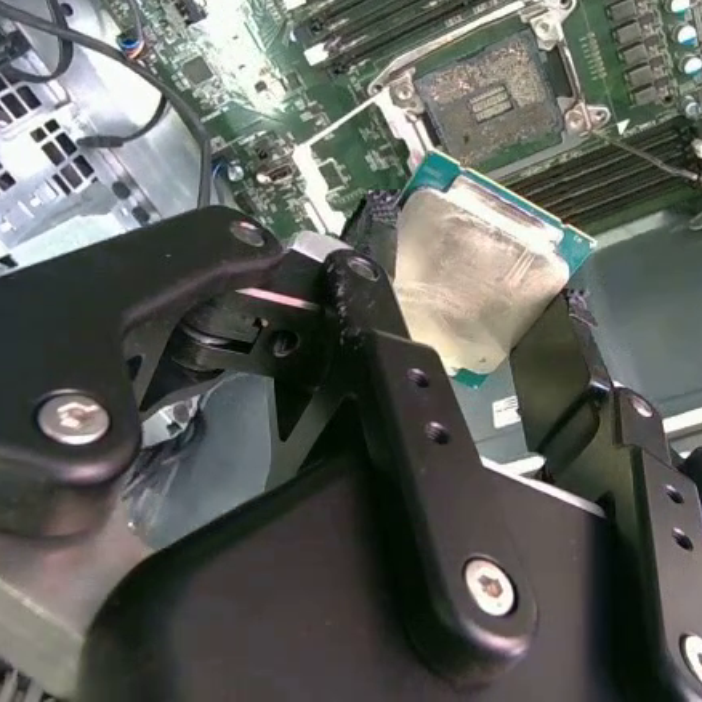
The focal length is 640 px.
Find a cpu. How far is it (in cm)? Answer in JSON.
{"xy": [478, 278], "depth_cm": 14.6}
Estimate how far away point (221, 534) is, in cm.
6.2
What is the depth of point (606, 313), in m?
0.300
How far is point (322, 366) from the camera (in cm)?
10.7
